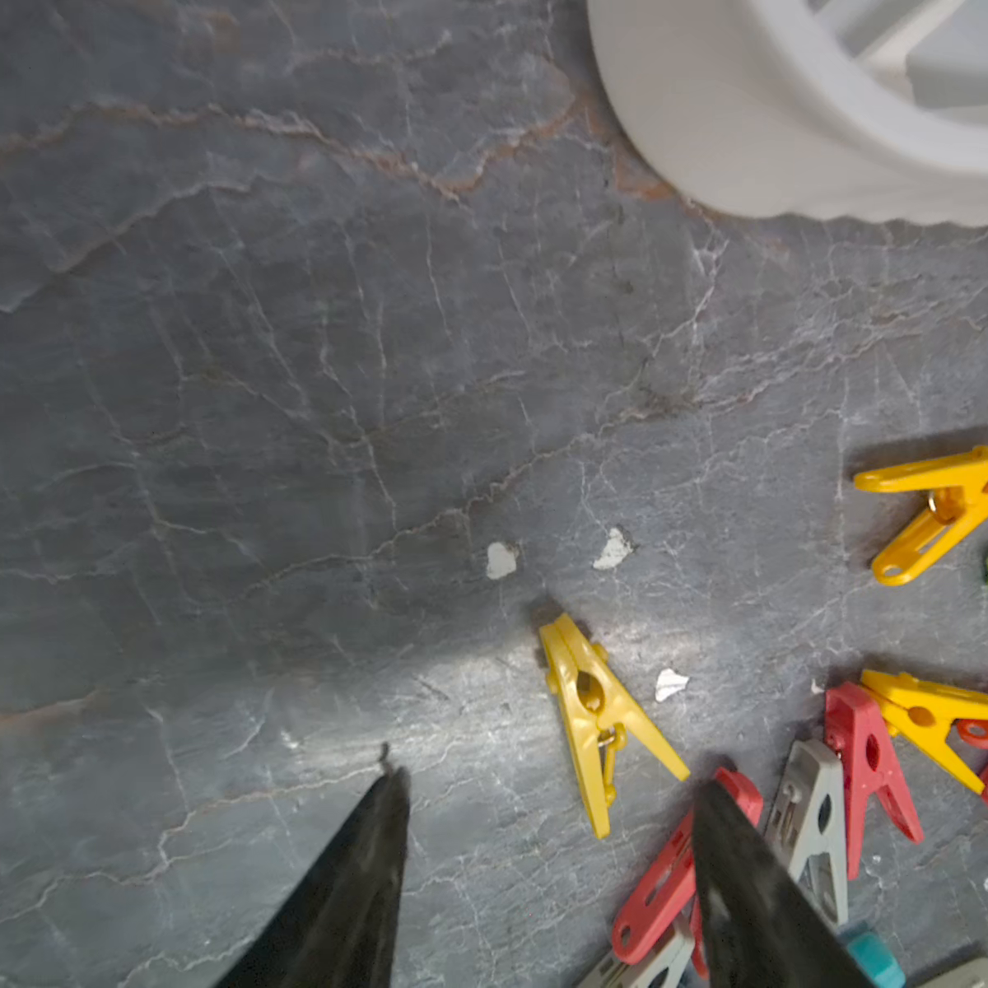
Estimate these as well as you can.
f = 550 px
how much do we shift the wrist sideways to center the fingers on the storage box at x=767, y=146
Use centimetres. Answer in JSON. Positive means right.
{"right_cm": 3.8}
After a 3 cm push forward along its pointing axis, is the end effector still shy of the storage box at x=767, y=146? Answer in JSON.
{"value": true}
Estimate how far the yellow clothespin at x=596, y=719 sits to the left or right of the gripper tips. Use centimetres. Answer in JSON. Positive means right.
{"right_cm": 1.3}
